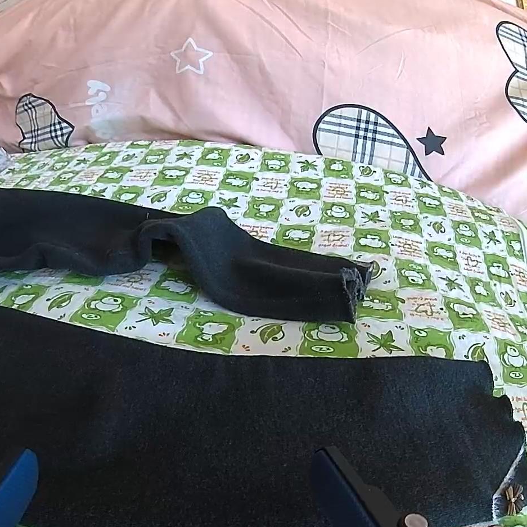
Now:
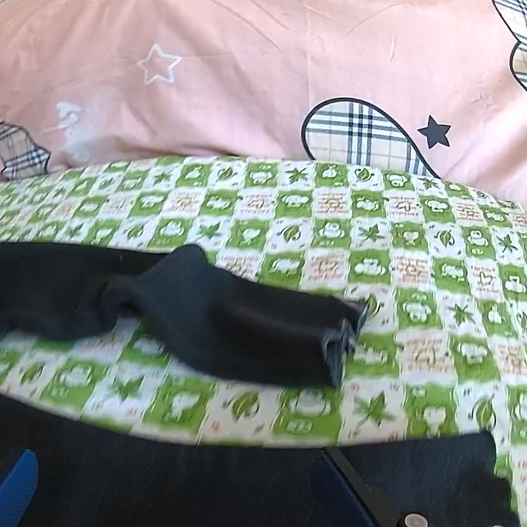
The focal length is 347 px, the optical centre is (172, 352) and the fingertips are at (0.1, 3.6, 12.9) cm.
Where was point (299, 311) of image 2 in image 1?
[313, 266]
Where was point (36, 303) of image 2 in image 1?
[66, 239]
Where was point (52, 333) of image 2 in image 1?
[82, 267]
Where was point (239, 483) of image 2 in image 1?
[275, 388]
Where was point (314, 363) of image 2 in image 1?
[332, 298]
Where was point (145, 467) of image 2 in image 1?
[183, 378]
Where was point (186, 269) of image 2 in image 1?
[214, 222]
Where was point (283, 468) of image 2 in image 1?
[315, 374]
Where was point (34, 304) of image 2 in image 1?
[64, 240]
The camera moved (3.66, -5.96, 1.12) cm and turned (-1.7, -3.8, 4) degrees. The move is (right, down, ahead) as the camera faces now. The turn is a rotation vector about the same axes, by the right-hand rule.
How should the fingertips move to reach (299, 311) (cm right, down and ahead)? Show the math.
In image 1: (313, 266)
Lens distortion: too large to triangulate
Depth ≈ 25.4 cm
Right of the camera ≈ 9.8 cm
Down from the camera ≈ -3.1 cm
Offset = (right, down, depth) - fingertips = (9.8, -3.1, 25.4) - (0.1, 3.6, 12.9) = (9.7, -6.7, 12.5) cm
If I closed now, would that point be between the fingertips? no
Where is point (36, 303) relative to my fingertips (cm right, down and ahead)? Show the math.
In image 1: (66, 239)
Lens distortion: too large to triangulate
Depth ≈ 29.1 cm
Right of the camera ≈ -12.2 cm
Down from the camera ≈ -4.4 cm
Offset = (right, down, depth) - fingertips = (-12.2, -4.4, 29.1) - (0.1, 3.6, 12.9) = (-12.3, -8.0, 16.2) cm
If I closed now, would that point be between the fingertips? no
